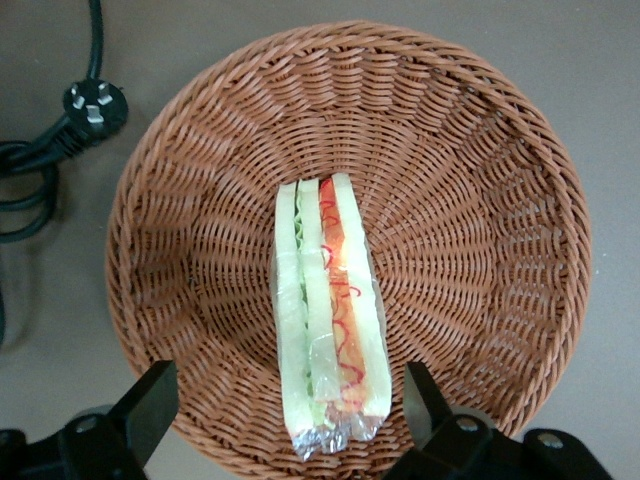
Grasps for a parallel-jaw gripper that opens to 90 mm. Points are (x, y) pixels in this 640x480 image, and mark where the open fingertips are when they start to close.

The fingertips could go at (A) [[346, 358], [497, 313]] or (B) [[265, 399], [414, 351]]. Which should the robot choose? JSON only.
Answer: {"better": "B", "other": "finger_hits_object"}

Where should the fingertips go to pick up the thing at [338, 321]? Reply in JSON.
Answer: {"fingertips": [[249, 353], [412, 326]]}

